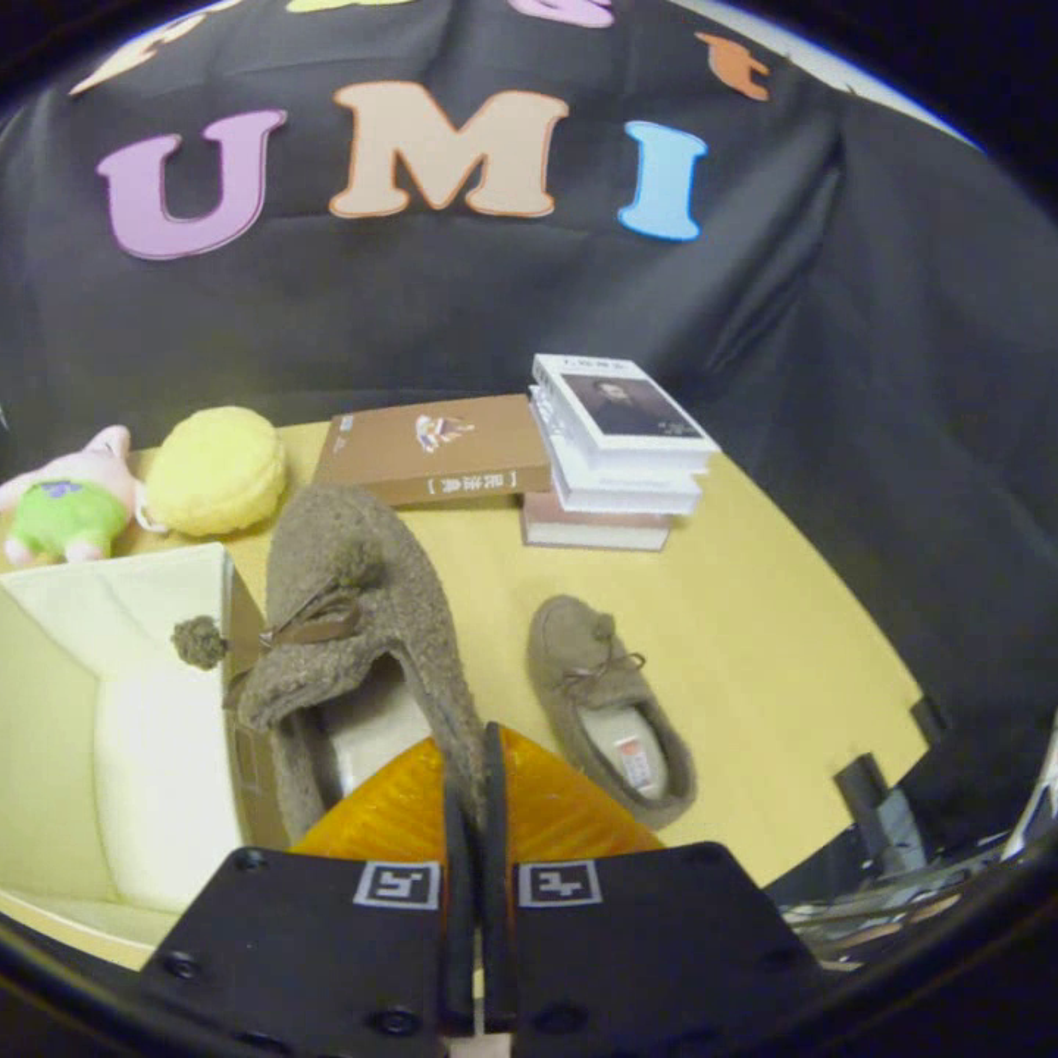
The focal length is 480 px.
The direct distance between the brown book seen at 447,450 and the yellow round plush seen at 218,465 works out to 0.260 m.
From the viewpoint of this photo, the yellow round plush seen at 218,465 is 0.439 m away.
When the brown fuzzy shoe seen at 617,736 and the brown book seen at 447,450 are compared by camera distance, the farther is the brown book.
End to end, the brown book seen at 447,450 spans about 0.270 m.
